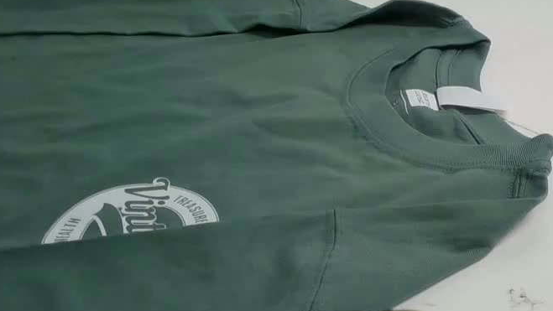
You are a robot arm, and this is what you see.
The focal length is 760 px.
I'd like the distance from the camera to the white neck label at (470, 99). (Unit: mm) No need to be exact.
Answer: 484 mm.
What's the range from the camera to the point at (305, 304)? (Unit: mm) No need to be exact.
Answer: It's roughly 335 mm from the lens.
Which sits in front relative to the camera, the point at (435, 90) or the point at (387, 229)?
Answer: The closer one is the point at (387, 229).
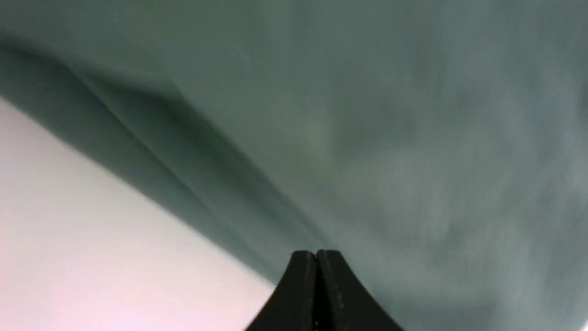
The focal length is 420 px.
I'd like the distance from the camera to the point at (549, 78). (Unit: mm) No need to be exact.
Answer: 160 mm.
What's the range from the camera to the point at (217, 42)? (Unit: mm) No need to be exact.
Answer: It's roughly 176 mm from the lens.
Which sits in front relative to the camera, the point at (162, 205) or the point at (98, 65)?
Answer: The closer one is the point at (98, 65).
